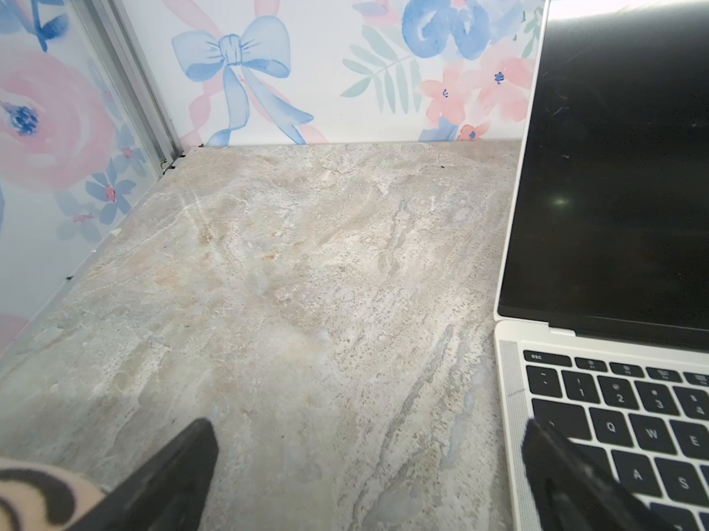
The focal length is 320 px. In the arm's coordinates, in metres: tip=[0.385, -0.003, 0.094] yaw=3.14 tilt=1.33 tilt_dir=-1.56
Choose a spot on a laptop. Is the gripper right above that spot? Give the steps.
Laptop: pixel (668, 331)
Going straight down, the gripper lands at: (380, 511)
Error right in the picture ~ 0.175 m
Error up in the picture ~ 0.076 m
Picture right, in the arm's axes = (cos(yaw), sin(yaw)) = (cos(3.14), sin(3.14)) = (-1.000, 0.002)
Picture up, in the arm's axes = (-sin(yaw), cos(yaw)) = (-0.002, -1.000)
Move = error right * picture right + error up * picture up = 0.175 * (-1.000, 0.002) + 0.076 * (-0.002, -1.000) = (-0.175, -0.076) m
Goal = tip + move = (0.385, -0.003) + (-0.175, -0.076) = (0.210, -0.079) m
Distance to move = sqrt((-0.175)**2 + (-0.076)**2) = 0.191 m
Lined up (within 0.02 m)? 0.191 >= 0.02, so no
